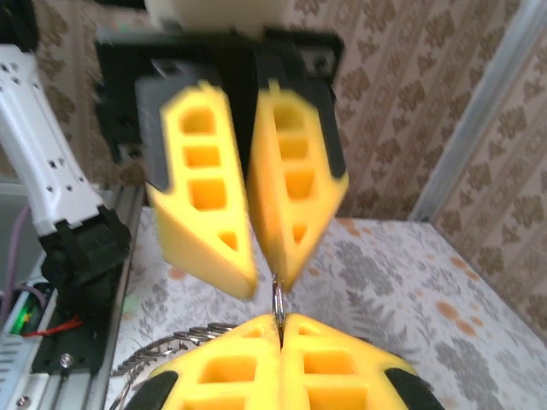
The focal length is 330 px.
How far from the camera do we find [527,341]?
58.3 cm

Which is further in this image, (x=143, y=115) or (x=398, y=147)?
(x=398, y=147)

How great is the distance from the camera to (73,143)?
2.091 feet

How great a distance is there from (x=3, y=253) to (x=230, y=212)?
1.869 ft

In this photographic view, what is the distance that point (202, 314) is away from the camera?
482mm

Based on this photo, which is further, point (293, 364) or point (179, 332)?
point (179, 332)

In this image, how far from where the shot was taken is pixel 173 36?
0.385 feet

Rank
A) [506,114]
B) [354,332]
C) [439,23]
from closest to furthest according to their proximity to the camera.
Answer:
[354,332] → [439,23] → [506,114]

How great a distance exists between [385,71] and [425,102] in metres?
0.132

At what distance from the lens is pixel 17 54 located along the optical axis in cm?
34.8

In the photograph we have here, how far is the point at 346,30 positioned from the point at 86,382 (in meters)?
0.686

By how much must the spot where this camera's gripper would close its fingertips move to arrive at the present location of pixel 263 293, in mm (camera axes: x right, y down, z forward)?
(-21, 109, 449)

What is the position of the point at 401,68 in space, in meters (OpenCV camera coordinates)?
(0.263, -0.285, 0.695)

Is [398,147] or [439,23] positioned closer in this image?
[439,23]

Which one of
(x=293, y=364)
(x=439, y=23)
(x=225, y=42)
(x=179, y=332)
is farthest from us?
(x=439, y=23)

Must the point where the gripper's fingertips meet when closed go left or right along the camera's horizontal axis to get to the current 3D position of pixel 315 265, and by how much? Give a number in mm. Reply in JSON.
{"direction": "right", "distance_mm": 74}

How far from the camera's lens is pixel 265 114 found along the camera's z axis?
108mm

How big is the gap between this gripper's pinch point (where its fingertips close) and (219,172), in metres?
0.048

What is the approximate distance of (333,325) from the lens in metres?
0.519

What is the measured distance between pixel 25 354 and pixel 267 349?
1.470ft

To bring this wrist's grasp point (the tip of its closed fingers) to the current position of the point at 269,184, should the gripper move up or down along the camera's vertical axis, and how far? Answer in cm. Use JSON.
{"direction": "up", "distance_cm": 4.2}

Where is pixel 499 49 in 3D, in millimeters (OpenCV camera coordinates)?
(482, -333, 710)

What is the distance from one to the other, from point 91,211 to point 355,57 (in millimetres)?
555

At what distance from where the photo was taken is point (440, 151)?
2.750 ft

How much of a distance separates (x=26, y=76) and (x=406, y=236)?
75.6 centimetres

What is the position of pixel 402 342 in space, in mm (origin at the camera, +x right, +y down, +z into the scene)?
(198, 216, 521)

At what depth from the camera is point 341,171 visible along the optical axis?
108 millimetres
